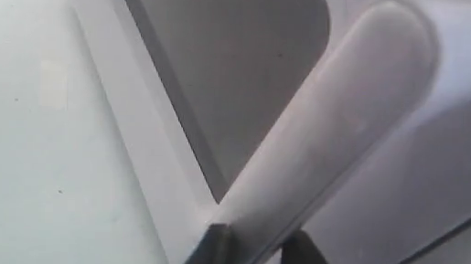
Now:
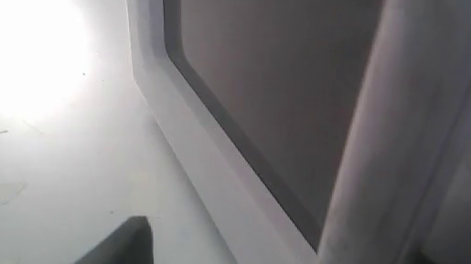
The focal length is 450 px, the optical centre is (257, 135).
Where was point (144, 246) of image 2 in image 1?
on the gripper
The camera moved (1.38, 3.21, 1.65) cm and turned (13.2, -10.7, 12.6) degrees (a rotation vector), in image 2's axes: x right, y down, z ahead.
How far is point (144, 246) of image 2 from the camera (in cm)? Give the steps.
Same point in image 1: it moves with the camera, so can't triangulate
Estimated depth ≈ 10.9 cm
